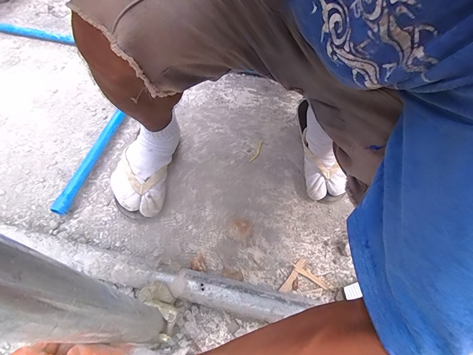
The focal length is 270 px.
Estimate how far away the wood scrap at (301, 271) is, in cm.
49.3
